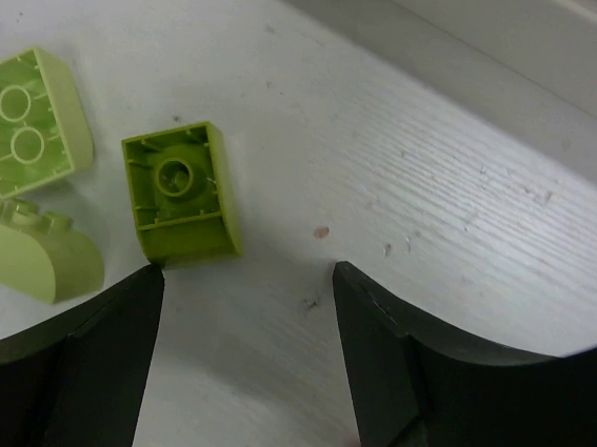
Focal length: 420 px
Q: Suppose you tipped the photo onto its side so its top edge faced right. Which of the paler two-tube brick at pixel column 28, row 121 or the darker square brick at pixel column 181, row 189 would sit nearer the right edge?
A: the paler two-tube brick
Q: A crop window starts centred on the image; to move it farther from the pale curved-top brick at pixel column 23, row 249, should it slide right or left?
A: right
Q: In a sideways sweep starting at the far right edge of the camera view, does the gripper line up with the pale curved-top brick at pixel column 23, row 249 before or after its current spot?
A: after
Q: A point further along the ray from the darker square brick at pixel column 181, row 189 past the paler two-tube brick at pixel column 28, row 121 lies on which side of the paler two-tube brick at pixel column 28, row 121, left or right?
A: left
Q: Trading the positions of the darker square brick at pixel column 181, row 189 and the paler two-tube brick at pixel column 28, row 121, which of them, the paler two-tube brick at pixel column 28, row 121 or the darker square brick at pixel column 181, row 189, moves to the right?
A: the paler two-tube brick
